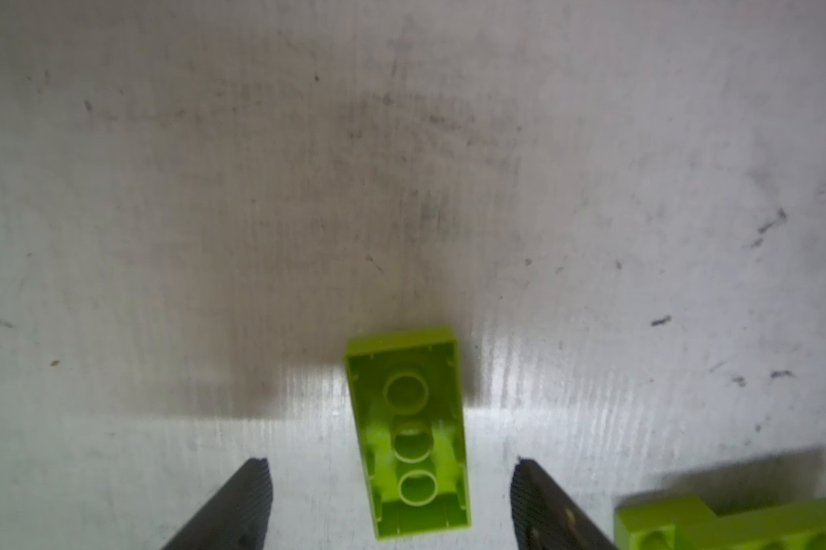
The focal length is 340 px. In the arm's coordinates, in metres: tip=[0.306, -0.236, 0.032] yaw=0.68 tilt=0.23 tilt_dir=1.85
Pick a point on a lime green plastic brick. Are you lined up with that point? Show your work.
Lime green plastic brick: at (406, 435)
Spot straight below the gripper: (388, 455)
Gap right in the picture: about 0.006 m
Gap up in the picture: about 0.007 m
Picture right, in the arm's axes = (cos(yaw), sin(yaw)) = (cos(0.68), sin(0.68)) = (0.778, 0.629)
Picture up, in the arm's axes = (-sin(yaw), cos(yaw)) = (-0.629, 0.778)
Move = gap right * picture right + gap up * picture up = 0.006 * (0.778, 0.629) + 0.007 * (-0.629, 0.778) = (0.000, 0.009) m
Goal = tip + move = (0.306, -0.236) + (0.000, 0.009) = (0.306, -0.227) m
Distance to move = sqrt(0.000^2 + 0.009^2) = 0.009 m
Lined up (within 0.02 m)? 0.009 < 0.02, so yes
